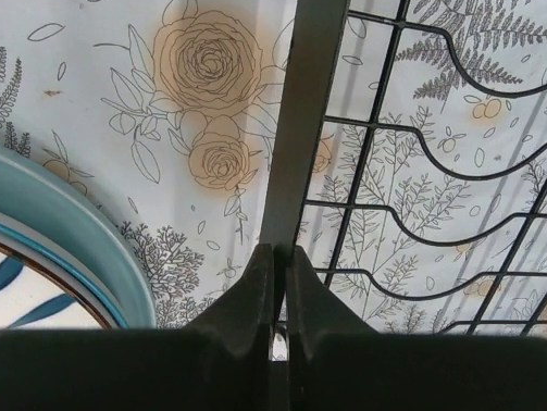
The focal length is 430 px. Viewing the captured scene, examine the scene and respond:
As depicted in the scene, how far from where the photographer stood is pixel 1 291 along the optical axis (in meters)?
0.171

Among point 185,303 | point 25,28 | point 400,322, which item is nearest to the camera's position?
point 25,28

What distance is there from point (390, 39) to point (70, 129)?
130 millimetres

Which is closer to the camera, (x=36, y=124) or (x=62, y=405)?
(x=62, y=405)

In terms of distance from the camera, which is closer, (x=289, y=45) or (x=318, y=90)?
(x=318, y=90)

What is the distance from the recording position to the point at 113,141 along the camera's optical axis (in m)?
0.173

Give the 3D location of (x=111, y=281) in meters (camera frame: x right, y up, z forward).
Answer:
(-0.068, -0.032, 0.181)

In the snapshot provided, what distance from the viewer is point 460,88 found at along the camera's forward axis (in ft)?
0.587

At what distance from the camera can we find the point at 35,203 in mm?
162

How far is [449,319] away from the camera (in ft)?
0.862

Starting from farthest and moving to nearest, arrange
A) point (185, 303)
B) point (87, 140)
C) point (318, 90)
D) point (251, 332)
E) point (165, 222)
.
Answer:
point (185, 303) → point (165, 222) → point (87, 140) → point (318, 90) → point (251, 332)

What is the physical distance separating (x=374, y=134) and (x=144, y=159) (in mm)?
99

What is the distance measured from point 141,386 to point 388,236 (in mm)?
200

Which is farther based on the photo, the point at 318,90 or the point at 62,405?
the point at 318,90

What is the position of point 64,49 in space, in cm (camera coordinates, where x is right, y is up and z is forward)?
(-7.4, 5.5, 15.2)

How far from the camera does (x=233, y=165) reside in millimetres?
186

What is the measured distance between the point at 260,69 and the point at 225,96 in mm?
17

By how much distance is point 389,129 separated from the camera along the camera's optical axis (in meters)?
0.186

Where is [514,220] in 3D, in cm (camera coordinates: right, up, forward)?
(13.0, -0.8, 22.5)

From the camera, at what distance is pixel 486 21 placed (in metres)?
0.164

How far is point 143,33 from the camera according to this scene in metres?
0.152

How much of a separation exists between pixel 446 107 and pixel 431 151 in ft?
0.071

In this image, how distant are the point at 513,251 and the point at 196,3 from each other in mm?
210
